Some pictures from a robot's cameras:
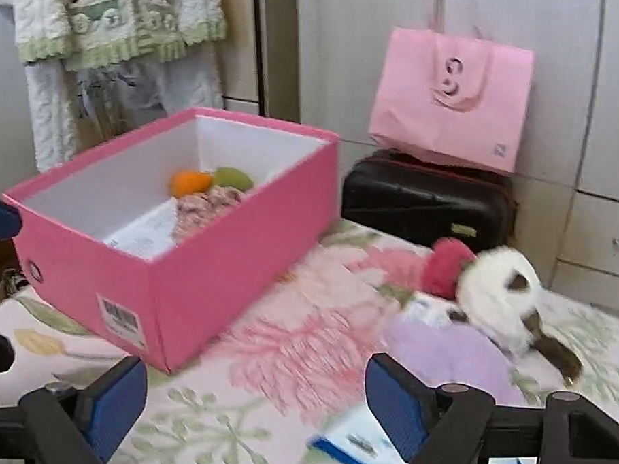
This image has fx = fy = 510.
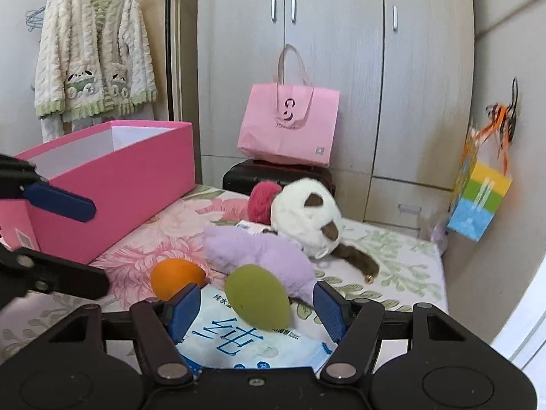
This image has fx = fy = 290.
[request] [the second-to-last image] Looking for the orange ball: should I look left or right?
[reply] left
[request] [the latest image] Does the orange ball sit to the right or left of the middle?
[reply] left
